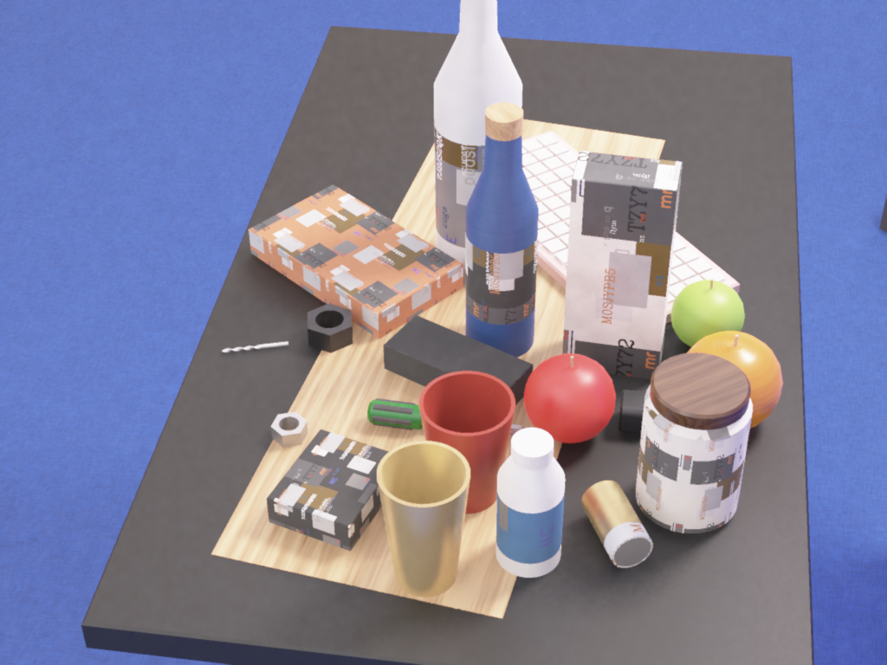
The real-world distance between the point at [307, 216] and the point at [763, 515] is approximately 0.52 m.
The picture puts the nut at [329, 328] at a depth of 1.37 m.
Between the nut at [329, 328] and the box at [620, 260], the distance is 0.27 m.
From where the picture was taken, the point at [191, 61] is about 3.34 m away.
